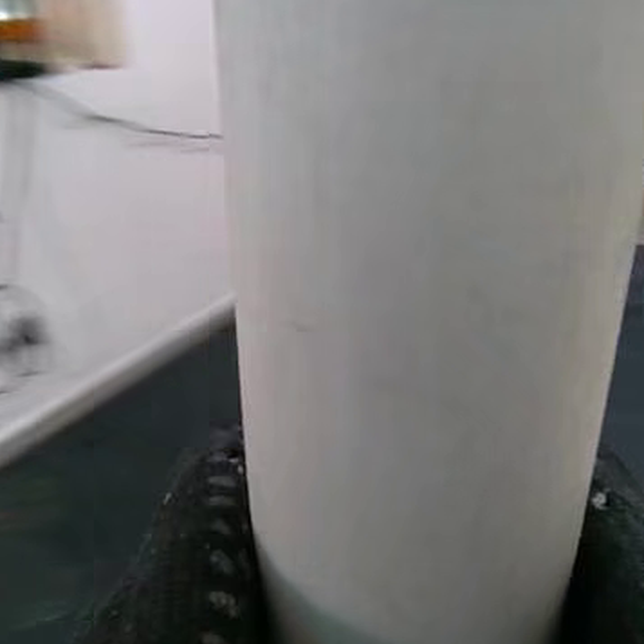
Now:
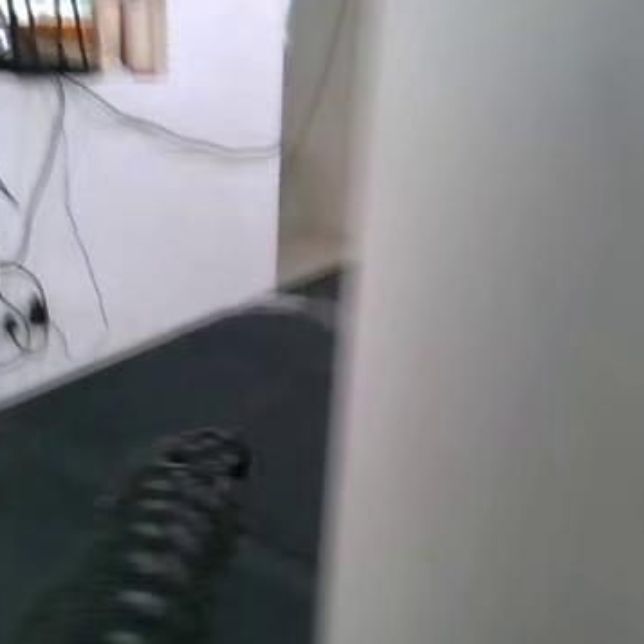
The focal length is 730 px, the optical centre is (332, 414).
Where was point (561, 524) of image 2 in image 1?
out of view
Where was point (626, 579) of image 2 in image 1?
out of view
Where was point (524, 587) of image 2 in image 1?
out of view
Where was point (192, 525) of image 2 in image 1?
on the gripper
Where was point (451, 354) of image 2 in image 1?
out of view
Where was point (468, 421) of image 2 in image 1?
out of view
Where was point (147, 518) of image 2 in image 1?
on the gripper
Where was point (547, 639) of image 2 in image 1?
out of view
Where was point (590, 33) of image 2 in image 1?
out of view
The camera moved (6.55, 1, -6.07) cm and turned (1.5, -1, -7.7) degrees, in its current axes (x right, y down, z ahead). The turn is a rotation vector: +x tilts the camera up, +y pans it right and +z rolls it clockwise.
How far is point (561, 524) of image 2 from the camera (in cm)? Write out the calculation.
Match in image 1: out of view, so can't triangulate
Estimated depth ≈ 5.5 cm
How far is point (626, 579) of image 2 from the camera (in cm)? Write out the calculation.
Match in image 1: out of view, so can't triangulate
Estimated depth ≈ 5.7 cm
